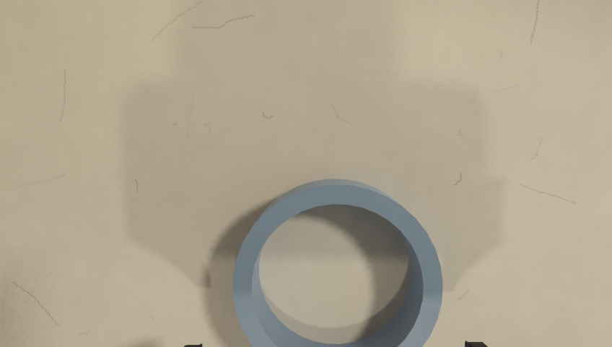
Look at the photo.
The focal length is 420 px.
Prompt: How far off is point <304, 90> from whoever took this picture in meters? Roughly is fine. Return JSON.
Response: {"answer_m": 0.20}

Prompt: Check whether the distance from the camera to point <288, 201> is below 0.1 m. Return JSON.
Response: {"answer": false}

Prompt: Estimate how far from the lens point <150, 308> is. (in meters) Roughly is fine. Return JSON.
Response: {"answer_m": 0.21}

